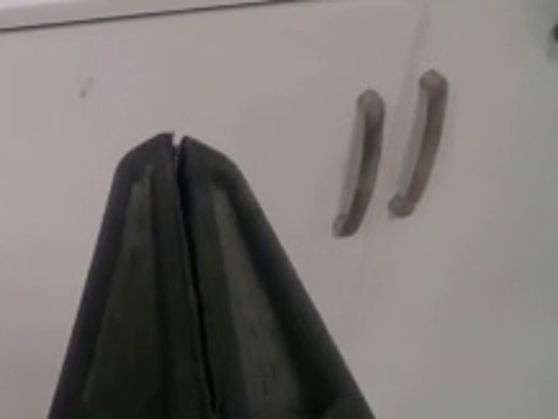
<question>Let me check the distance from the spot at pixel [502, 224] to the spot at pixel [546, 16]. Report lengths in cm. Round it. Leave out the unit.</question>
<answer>14</answer>
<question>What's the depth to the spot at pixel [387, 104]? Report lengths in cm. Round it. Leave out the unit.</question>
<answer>43</answer>
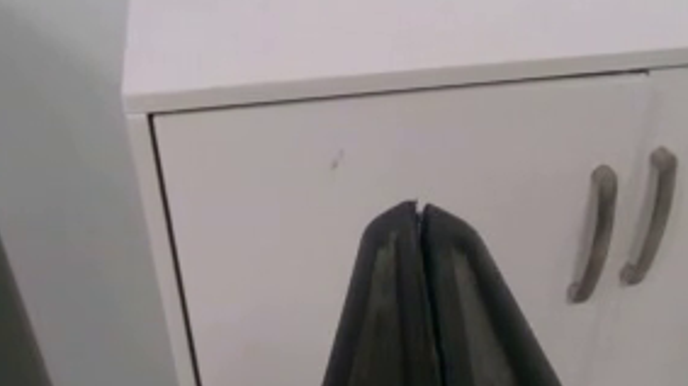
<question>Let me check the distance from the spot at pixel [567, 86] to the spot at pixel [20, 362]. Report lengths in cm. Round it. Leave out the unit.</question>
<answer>54</answer>
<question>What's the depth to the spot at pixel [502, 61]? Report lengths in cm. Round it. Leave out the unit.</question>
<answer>37</answer>
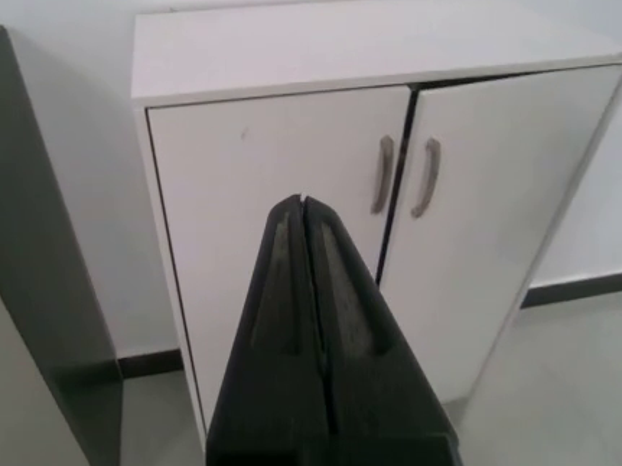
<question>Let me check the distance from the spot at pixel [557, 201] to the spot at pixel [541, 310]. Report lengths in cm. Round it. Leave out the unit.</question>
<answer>71</answer>
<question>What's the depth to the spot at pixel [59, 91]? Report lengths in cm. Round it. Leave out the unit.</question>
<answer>61</answer>
